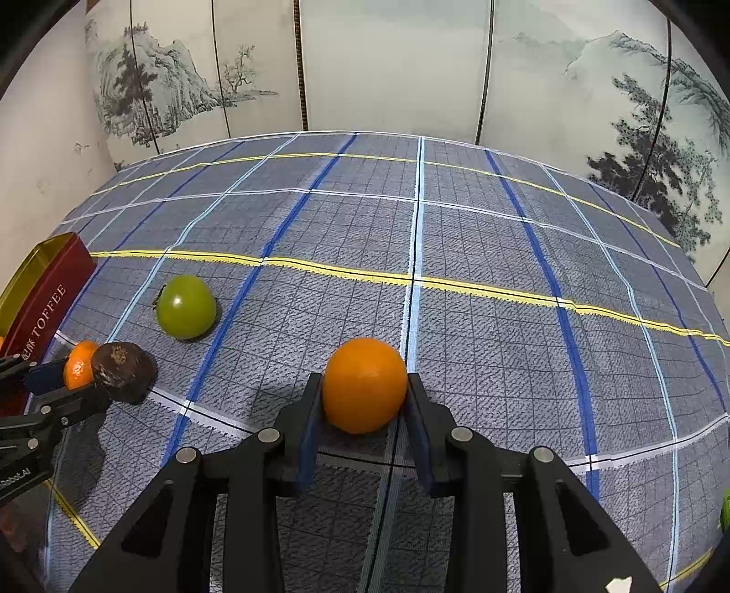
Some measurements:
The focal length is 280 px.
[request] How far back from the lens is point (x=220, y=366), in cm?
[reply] 13.3 cm.
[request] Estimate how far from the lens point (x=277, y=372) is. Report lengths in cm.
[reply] Around 13.2 cm.
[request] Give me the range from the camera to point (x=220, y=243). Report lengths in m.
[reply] Its depth is about 0.202 m.
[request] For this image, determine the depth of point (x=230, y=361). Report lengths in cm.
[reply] 13.5 cm, roughly.
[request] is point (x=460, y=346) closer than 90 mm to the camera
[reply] no
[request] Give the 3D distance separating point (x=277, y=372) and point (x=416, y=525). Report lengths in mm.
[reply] I'd say 96 mm.
